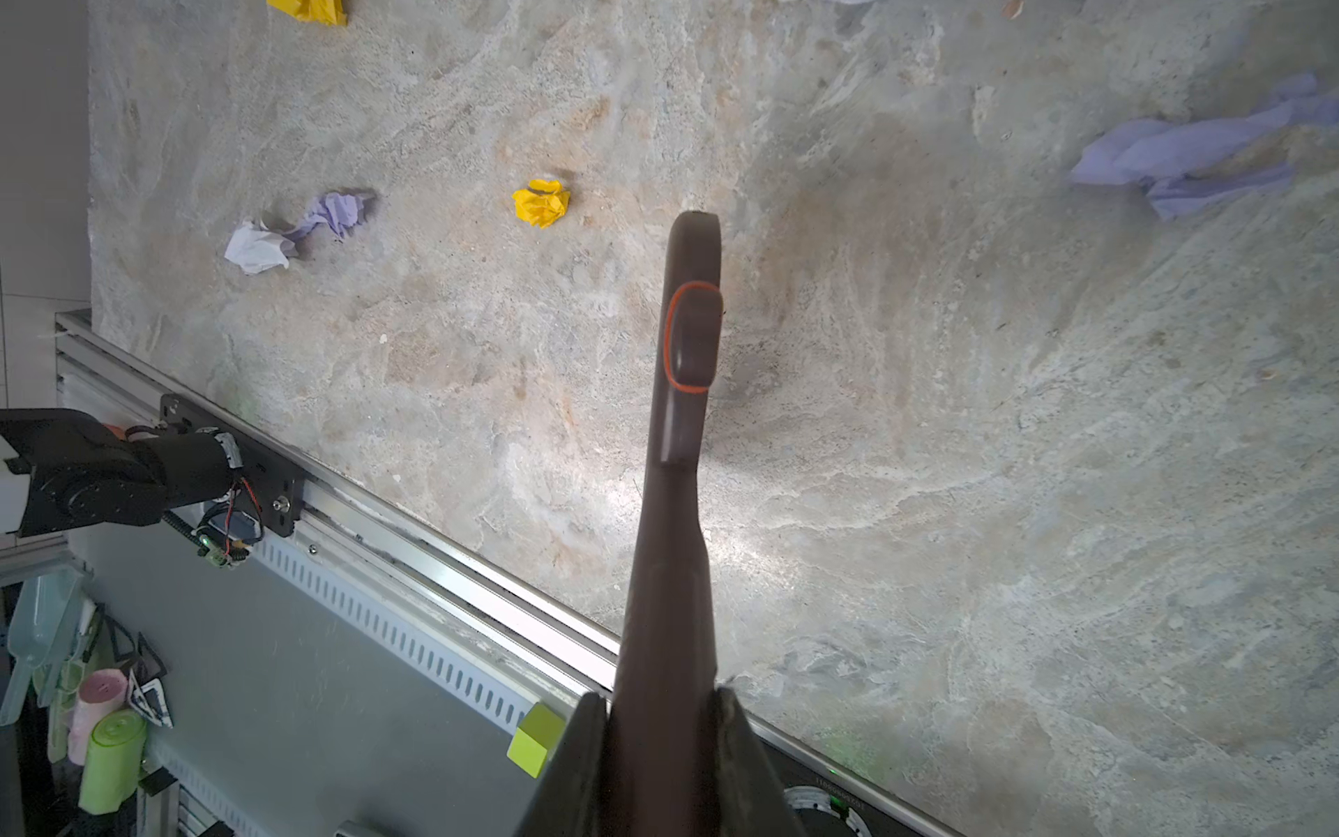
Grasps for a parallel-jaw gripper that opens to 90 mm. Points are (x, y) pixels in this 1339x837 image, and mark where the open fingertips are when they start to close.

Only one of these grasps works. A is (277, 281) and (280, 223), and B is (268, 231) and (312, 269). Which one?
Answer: A

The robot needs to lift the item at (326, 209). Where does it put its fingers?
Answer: [[283, 212], [296, 286]]

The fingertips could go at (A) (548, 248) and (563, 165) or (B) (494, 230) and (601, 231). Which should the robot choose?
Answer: A

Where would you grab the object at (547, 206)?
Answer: [[545, 244], [546, 169]]

